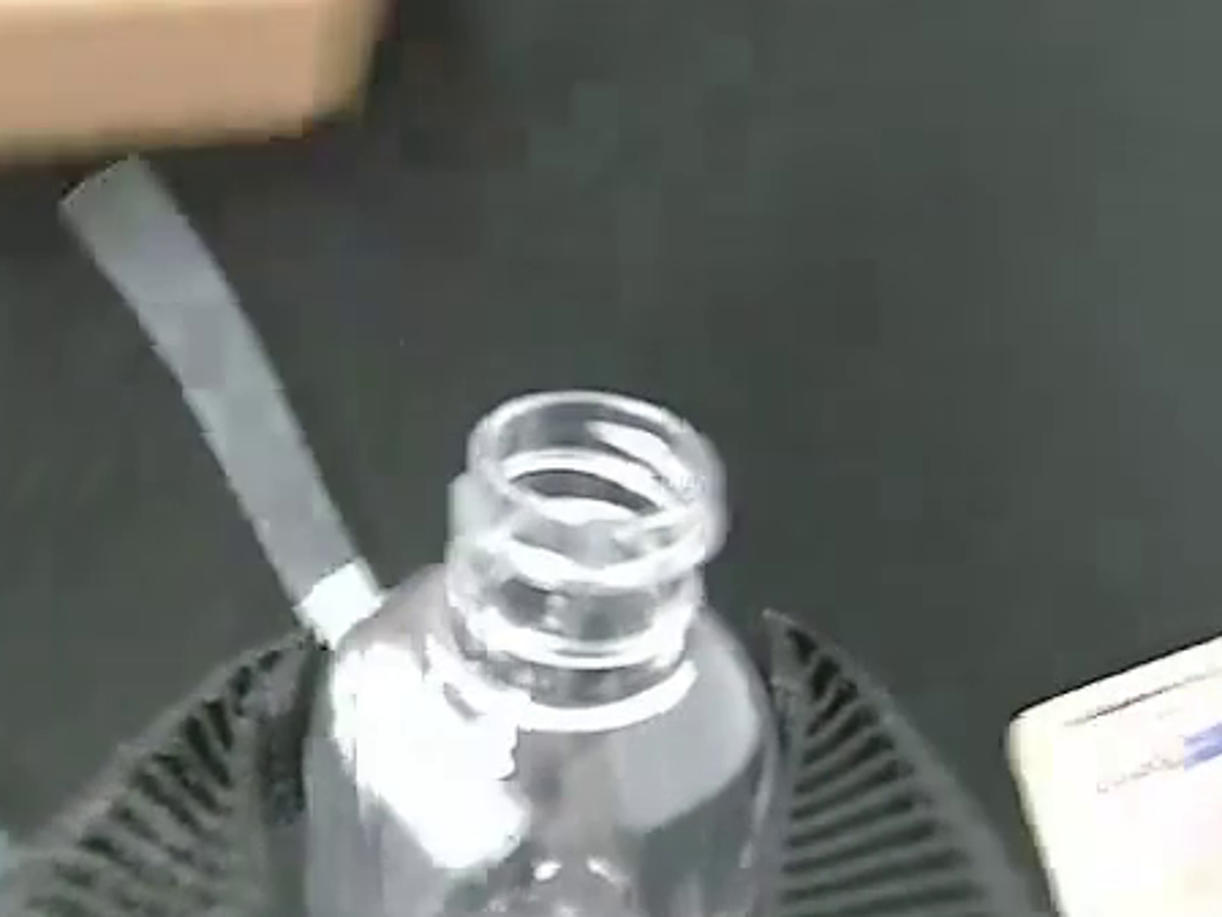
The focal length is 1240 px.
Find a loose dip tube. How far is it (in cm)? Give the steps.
Location: (205, 385)
Edges: (197, 418), (276, 371)
Size in pixels = √((276 - 197)² + (418 - 371)²) = 92 px
True size ≈ 1.8 cm
Distance = focal length × true size / size in pixels = 1240 × 1.8 / 92 = 24.3 cm
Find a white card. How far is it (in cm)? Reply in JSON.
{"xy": [1209, 820], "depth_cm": 26.7}
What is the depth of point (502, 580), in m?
0.11
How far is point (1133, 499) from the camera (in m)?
0.28
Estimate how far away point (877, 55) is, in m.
0.28
